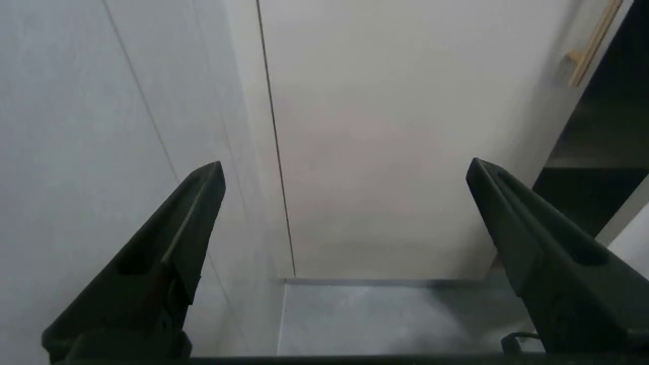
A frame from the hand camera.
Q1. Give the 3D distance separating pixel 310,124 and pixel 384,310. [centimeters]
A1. That's roughly 44.6cm.

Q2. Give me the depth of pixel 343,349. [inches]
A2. It's about 25.3in away.

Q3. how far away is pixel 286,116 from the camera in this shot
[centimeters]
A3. Depth: 45.0cm.

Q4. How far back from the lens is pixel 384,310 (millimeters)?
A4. Depth: 693mm.

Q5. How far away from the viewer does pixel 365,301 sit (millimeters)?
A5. Looks like 706mm.

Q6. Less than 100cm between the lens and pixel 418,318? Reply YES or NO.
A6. YES

